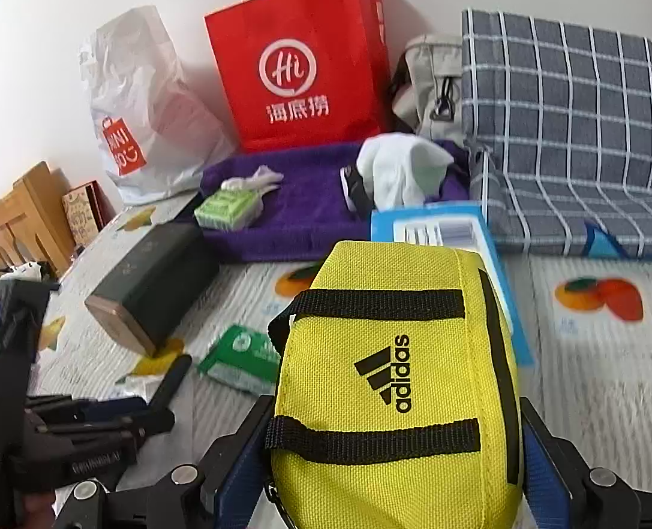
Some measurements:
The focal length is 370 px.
Of the red paper bag located at (297, 72) and the checked cushion located at (561, 126), the one farther from the camera is the red paper bag.
Along the camera's viewing axis, the point at (450, 183) is 14.2 inches out.
The camera sees the point at (235, 120) at a depth of 21.4 inches.
The picture puts the white Miniso bag located at (147, 108) at a depth of 18.3 inches.
The actual distance between the red paper bag located at (297, 72) and the checked cushion located at (561, 126) is close to 13.6 inches.
From the white Miniso bag located at (147, 108) to the point at (479, 95) it is 17.5 inches.
